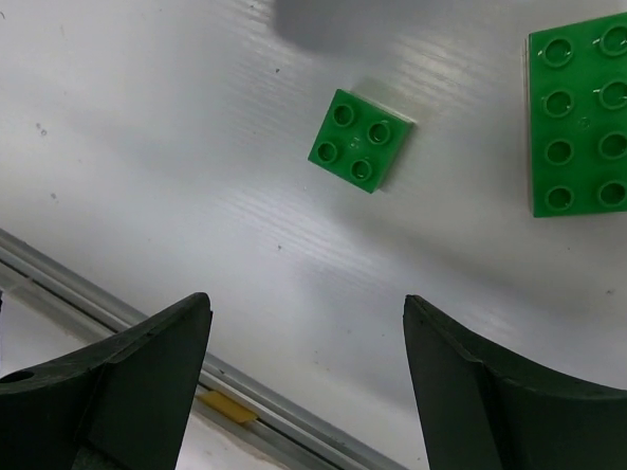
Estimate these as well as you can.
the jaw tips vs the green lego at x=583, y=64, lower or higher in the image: lower
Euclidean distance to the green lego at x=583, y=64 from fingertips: 0.122 metres
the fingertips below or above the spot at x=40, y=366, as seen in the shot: above
